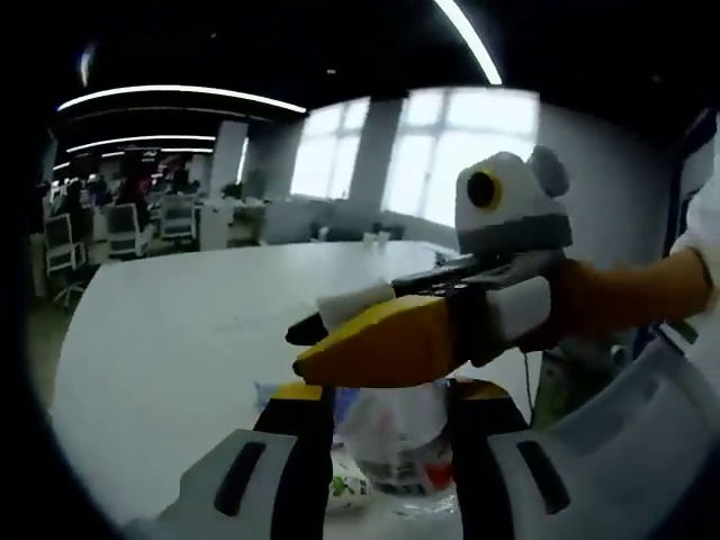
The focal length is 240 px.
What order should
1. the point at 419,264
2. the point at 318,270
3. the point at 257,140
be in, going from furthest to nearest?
the point at 257,140
the point at 419,264
the point at 318,270

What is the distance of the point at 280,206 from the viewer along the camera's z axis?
6.550 ft

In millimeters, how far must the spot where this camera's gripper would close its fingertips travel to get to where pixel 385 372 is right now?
58

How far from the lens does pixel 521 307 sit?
0.079 meters

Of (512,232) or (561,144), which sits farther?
(561,144)

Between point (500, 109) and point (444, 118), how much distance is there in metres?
0.689

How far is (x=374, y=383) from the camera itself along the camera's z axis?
69 mm

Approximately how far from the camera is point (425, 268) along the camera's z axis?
3.985 feet

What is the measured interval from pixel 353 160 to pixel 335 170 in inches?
15.17

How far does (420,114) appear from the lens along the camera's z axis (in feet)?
8.188

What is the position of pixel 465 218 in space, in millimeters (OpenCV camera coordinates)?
(56, -40, 154)

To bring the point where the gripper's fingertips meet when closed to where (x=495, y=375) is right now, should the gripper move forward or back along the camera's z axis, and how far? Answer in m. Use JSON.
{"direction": "forward", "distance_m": 0.334}

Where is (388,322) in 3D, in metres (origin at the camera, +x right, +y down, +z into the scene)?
(0.001, 0.013, 0.069)

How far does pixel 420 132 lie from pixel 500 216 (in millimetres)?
3016

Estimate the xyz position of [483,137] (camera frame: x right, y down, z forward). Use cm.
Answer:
(109.6, -153.9, 214.5)

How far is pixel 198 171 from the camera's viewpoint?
375.4 centimetres

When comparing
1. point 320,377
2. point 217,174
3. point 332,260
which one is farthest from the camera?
point 217,174

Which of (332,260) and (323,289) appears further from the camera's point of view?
(332,260)

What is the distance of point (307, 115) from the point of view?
3678mm

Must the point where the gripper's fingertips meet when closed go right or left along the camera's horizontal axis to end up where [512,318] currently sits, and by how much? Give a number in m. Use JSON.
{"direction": "right", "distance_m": 0.050}

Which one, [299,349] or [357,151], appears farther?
[357,151]

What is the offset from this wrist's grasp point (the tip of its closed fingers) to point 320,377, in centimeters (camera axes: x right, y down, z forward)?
(-1.8, -1.8, -5.4)

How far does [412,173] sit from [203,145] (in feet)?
16.493

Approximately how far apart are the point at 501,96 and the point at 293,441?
311.7 centimetres

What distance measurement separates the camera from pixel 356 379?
0.230 feet

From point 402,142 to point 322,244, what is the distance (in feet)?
7.181

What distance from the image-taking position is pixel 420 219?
2.729 metres
